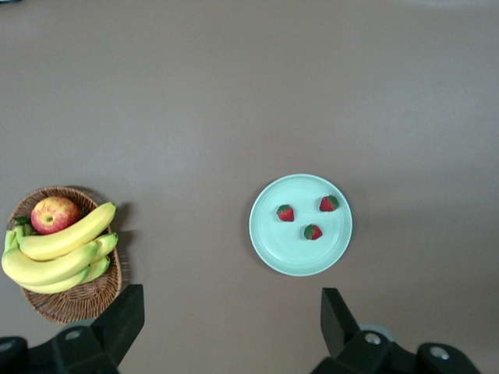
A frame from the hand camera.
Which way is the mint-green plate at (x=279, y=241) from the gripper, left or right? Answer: Going by the photo, right.
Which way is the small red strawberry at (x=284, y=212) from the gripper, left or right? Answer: Going by the photo, right.
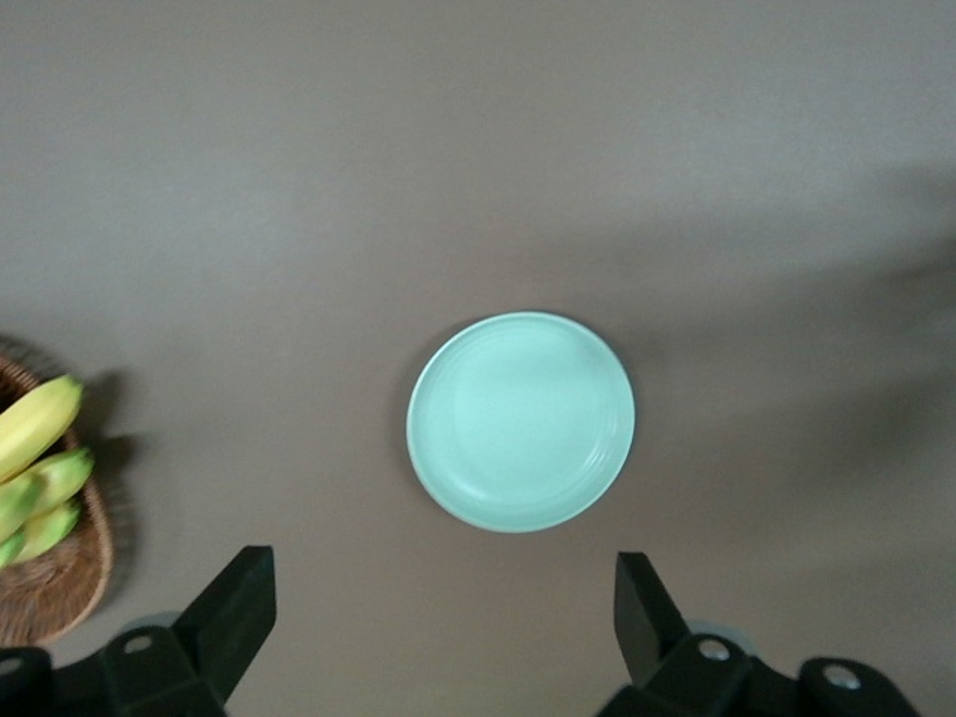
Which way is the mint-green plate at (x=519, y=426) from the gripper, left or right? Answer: Going by the photo, right.
